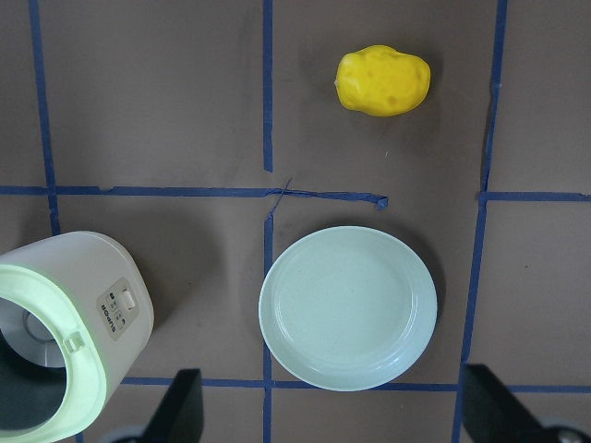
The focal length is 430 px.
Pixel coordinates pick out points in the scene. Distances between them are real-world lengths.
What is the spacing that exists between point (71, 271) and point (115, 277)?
5.9 cm

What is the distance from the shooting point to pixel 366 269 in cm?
48.6

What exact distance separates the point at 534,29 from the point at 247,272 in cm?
40.1

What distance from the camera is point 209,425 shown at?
1.787 feet

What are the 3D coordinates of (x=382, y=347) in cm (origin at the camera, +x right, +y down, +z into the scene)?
(9.7, 15.3, 50.6)

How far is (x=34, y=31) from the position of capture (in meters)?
0.443

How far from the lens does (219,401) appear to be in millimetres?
537

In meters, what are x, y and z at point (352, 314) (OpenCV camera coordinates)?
(0.060, 0.112, 0.499)

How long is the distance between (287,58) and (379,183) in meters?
0.165

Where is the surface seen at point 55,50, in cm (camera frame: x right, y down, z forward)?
(-25.8, -17.8, 44.7)

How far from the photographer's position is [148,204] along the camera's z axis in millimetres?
482

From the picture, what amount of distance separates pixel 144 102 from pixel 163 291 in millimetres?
216

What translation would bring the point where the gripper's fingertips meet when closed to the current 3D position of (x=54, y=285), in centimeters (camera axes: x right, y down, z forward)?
(-20.7, -0.7, 18.0)

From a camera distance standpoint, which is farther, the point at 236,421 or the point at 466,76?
the point at 236,421

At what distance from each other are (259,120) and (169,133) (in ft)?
0.328

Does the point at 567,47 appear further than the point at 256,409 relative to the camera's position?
No

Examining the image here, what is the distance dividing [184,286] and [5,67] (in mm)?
304

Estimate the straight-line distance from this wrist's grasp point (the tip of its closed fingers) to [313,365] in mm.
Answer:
368

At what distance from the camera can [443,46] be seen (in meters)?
0.438

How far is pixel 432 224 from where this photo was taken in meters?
0.480

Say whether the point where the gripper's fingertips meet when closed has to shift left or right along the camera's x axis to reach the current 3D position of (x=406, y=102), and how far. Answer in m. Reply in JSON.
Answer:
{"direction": "right", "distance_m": 0.089}

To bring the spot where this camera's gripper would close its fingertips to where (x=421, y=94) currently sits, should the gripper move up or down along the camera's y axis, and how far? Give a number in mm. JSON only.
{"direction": "up", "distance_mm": 179}

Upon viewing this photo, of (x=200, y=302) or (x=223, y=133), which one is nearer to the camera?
(x=223, y=133)

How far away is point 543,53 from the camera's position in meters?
0.438

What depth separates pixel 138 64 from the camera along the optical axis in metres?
0.449
